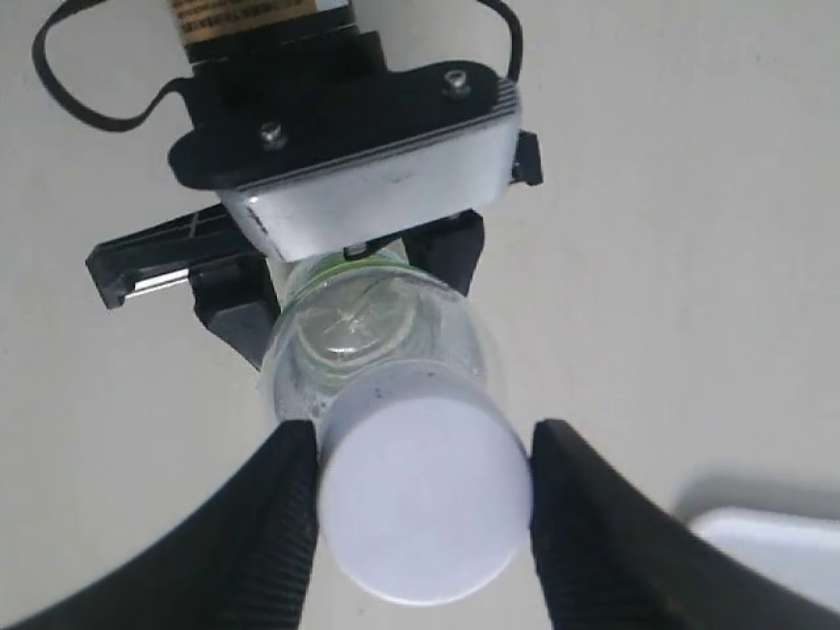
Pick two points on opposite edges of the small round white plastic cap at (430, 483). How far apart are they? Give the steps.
Real size ≈ 3.9 cm
Edge pixels: (320, 483), (530, 483)
Apparent size = 530 − 320 = 210 px
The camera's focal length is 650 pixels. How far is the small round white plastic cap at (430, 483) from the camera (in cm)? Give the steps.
Distance = focal length × real size / apparent size = 650 × 3.9 / 210 = 12.1 cm
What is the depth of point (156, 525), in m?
0.329
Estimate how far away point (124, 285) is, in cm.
22.7
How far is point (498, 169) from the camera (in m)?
0.165
